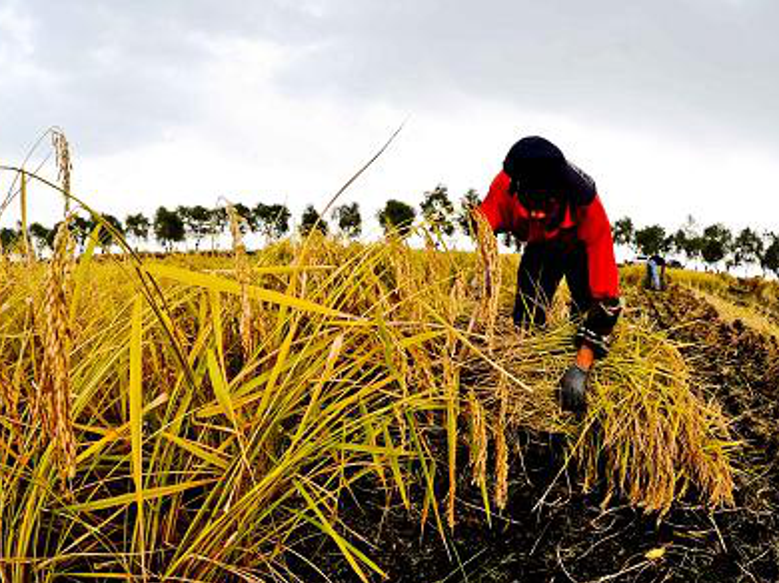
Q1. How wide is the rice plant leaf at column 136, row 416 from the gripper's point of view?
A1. 1.2 cm

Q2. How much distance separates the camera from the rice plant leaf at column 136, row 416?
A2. 85.4 cm

